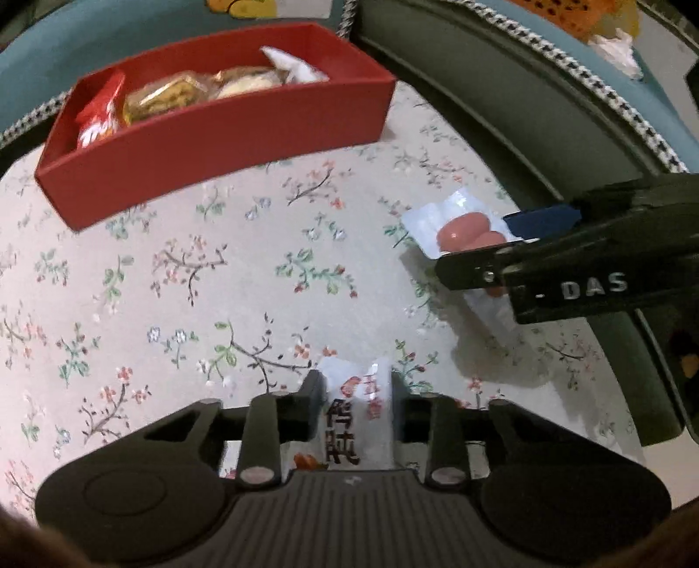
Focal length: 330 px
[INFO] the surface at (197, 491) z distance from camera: 0.051 metres.
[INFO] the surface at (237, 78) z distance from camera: 0.227 metres.
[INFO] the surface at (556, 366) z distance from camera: 0.209 metres.
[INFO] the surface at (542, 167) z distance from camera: 0.311 metres.
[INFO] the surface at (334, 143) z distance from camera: 0.258 metres.
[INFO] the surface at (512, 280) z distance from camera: 0.094 metres.
